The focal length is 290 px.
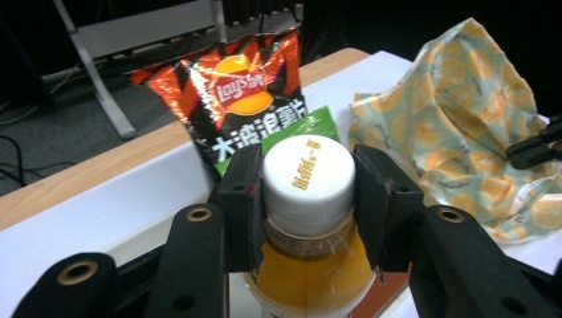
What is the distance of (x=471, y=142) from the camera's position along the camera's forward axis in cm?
43.0

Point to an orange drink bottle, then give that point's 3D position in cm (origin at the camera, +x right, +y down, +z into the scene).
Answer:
(305,278), at (0.9, 4.2, 10.0)

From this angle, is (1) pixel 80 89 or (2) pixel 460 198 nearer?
(2) pixel 460 198

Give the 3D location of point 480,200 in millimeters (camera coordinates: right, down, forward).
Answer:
(203, 42, 291)

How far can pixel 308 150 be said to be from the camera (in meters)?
0.101

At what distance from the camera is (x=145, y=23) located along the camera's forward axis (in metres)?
1.536

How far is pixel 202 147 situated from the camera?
0.778ft

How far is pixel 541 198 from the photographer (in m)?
0.290

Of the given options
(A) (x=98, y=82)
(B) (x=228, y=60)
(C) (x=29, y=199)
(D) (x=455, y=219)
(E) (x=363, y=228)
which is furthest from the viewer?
(A) (x=98, y=82)

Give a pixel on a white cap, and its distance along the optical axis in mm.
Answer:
(305, 174), 93 mm

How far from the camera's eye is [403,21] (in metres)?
1.338

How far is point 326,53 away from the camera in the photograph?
1.625 m

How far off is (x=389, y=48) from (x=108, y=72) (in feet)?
5.486

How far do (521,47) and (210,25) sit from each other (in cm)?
154.6

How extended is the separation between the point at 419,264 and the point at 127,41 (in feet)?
5.986

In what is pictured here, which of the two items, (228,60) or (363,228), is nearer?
(363,228)

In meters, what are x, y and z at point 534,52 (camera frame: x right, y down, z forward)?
(0.907, -0.385, 1.022)

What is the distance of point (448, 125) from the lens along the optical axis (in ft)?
0.931

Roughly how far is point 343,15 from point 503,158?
1.341 metres
